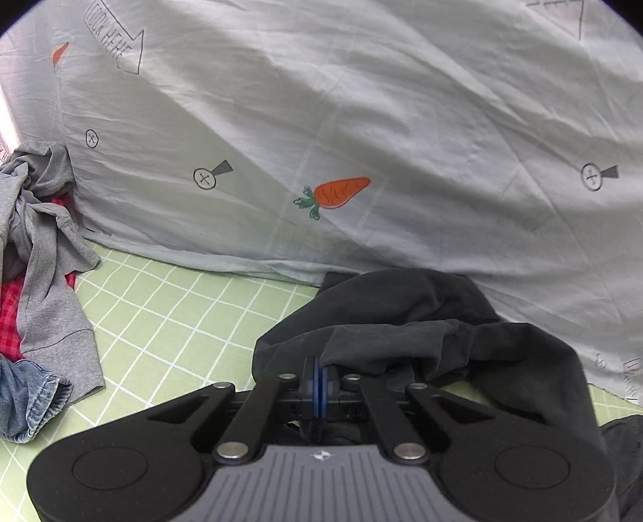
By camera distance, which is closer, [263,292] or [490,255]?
[490,255]

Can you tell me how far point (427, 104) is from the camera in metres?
0.197

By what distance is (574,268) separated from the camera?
0.250 meters

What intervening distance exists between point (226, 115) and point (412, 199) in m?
0.188

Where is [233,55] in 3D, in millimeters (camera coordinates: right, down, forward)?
(-74, -201, 186)

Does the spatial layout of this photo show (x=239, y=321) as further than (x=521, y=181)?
Yes

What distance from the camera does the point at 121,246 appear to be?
0.340 m

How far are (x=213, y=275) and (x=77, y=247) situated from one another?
196mm

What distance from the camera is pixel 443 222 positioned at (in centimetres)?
26.8

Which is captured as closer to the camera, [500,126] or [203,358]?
[500,126]

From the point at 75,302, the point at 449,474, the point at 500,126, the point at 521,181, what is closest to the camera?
the point at 449,474

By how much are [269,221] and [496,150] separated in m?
0.233

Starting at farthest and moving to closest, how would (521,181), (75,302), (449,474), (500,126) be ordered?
1. (75,302)
2. (521,181)
3. (500,126)
4. (449,474)

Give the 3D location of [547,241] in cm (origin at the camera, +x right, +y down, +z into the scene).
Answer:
(23.6, -5.5, 24.3)

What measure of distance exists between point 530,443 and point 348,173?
250mm

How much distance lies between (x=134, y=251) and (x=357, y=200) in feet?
0.951

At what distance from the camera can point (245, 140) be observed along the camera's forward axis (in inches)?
9.57

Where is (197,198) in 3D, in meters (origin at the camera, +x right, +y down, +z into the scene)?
(-0.135, -0.105, 0.298)

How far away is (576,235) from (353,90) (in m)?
0.263

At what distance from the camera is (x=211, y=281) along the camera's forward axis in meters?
0.335

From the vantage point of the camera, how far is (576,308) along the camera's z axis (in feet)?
0.904

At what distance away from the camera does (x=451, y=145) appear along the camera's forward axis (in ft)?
0.706

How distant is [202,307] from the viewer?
12.04 inches
